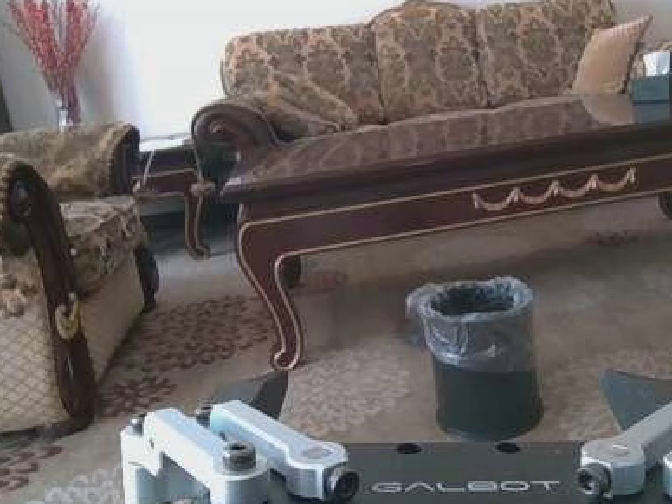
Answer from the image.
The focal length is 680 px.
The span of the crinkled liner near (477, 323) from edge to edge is 0.2 m.
